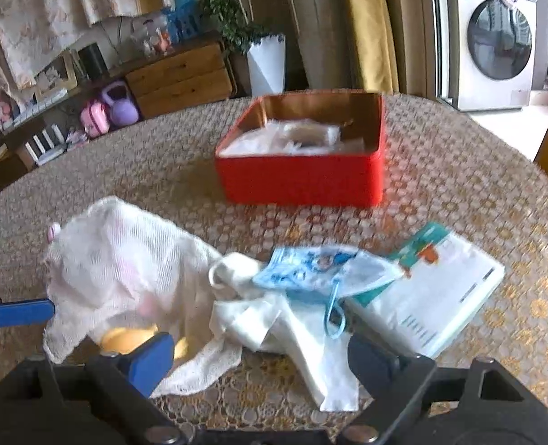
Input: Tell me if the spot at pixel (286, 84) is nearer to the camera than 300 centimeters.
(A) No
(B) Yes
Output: (B)
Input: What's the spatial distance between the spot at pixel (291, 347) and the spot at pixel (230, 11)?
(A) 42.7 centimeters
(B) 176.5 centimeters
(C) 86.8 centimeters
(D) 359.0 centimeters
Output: (B)
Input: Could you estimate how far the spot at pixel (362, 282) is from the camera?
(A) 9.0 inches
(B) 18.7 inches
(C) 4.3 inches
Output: (A)
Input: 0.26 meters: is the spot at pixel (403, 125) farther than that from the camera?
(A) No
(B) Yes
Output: (B)
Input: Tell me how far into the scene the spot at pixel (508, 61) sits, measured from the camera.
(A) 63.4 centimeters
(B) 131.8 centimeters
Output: (B)
